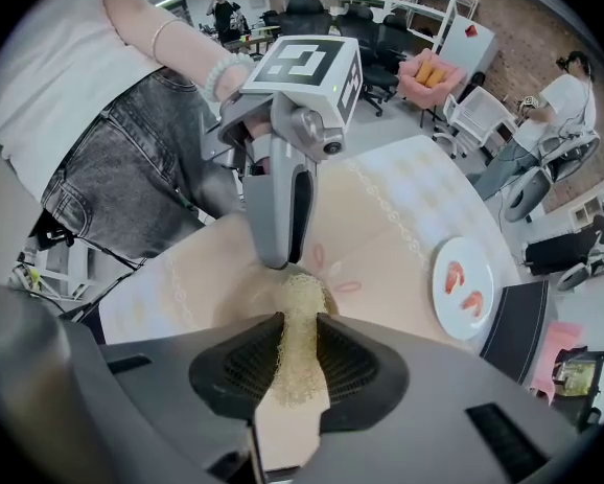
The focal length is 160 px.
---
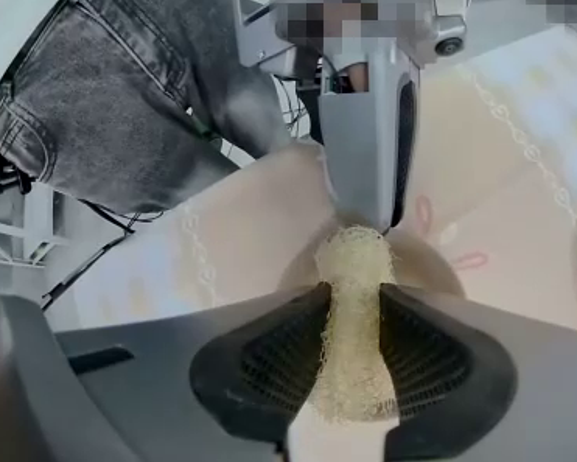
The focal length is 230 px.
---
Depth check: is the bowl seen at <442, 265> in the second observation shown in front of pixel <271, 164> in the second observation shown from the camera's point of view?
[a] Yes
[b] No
a

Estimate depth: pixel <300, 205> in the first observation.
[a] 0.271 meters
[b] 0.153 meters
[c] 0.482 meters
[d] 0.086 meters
b

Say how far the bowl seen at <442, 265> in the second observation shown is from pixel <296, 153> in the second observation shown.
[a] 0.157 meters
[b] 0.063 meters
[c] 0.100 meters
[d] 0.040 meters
a

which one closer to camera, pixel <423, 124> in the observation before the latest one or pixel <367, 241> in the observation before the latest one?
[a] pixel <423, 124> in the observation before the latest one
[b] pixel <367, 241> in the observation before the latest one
b

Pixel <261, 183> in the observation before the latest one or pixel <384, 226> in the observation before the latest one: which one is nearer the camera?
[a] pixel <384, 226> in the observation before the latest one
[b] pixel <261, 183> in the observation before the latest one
b

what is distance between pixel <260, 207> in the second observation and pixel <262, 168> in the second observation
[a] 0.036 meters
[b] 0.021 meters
a

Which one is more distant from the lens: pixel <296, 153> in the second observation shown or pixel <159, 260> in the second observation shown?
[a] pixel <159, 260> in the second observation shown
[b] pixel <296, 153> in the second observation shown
a

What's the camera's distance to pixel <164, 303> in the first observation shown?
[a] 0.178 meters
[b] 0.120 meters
a

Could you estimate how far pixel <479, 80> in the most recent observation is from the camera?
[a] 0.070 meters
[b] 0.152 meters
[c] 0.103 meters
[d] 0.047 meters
b

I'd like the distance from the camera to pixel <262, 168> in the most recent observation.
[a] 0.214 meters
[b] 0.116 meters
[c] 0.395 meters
a

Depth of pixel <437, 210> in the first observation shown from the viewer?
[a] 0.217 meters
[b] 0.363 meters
a

